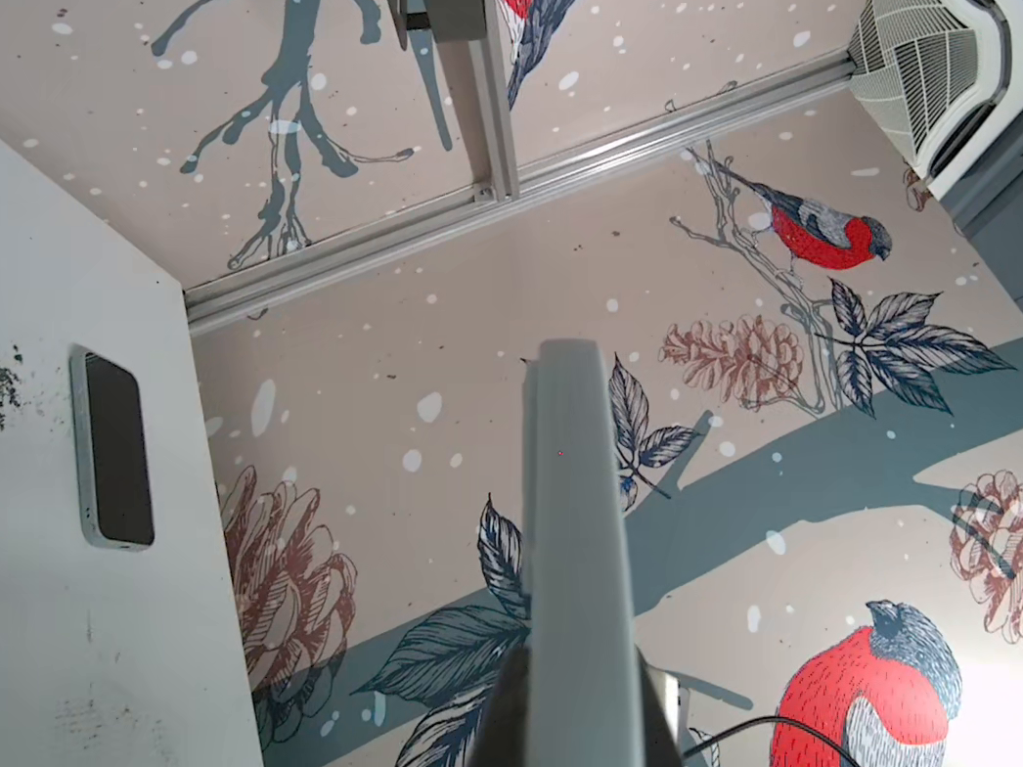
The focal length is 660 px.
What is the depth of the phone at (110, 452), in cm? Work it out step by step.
Actual size ≈ 14.8 cm
Opposite edges: (101, 357), (120, 547)
Size in pixels = sqrt((120 - 101)^2 + (547 - 357)^2) = 191 px
Distance from the camera = focal length * actual size / size in pixels = 660 * 14.8 / 191 = 51.1 cm
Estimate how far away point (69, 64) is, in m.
0.537
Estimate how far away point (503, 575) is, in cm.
71.5
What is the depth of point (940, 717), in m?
0.654
